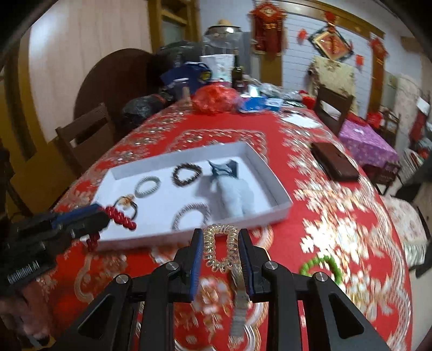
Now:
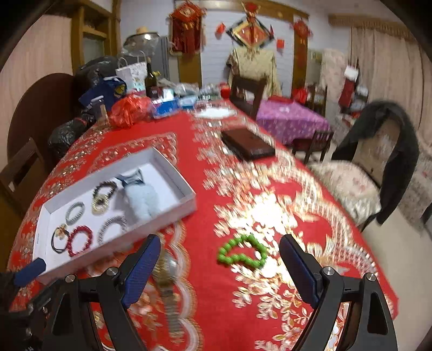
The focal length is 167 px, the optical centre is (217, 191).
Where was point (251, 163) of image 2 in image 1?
[338, 184]
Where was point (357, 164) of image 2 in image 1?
[416, 207]
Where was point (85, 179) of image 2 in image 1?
[164, 156]
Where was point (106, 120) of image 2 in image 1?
[188, 103]
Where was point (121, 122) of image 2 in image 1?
[205, 107]
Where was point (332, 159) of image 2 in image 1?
[395, 196]
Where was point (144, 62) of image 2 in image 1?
[231, 54]
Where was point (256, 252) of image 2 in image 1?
[331, 275]
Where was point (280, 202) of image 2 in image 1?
[359, 230]
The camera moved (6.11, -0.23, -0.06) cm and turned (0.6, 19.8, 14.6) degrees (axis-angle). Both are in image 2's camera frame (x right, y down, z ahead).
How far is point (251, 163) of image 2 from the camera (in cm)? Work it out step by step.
Same point in image 1: (338, 184)
Lens distortion: too large to triangulate
Estimated depth ~ 36.5 cm
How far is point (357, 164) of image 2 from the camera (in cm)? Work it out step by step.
Same point in image 1: (416, 207)
Lens distortion: too large to triangulate
Estimated depth ~ 88.5 cm
